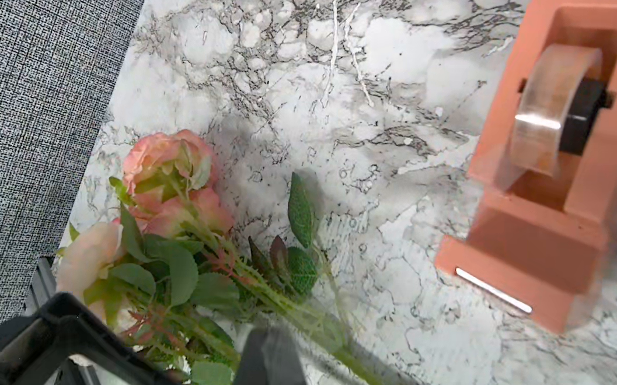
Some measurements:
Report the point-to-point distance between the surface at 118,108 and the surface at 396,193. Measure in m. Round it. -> about 0.46 m
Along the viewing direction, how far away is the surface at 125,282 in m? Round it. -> about 0.28 m
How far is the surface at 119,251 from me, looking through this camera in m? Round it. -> about 0.30 m
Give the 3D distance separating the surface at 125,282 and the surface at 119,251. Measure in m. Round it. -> about 0.03 m
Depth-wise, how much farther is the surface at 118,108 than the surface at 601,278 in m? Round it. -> about 0.37 m
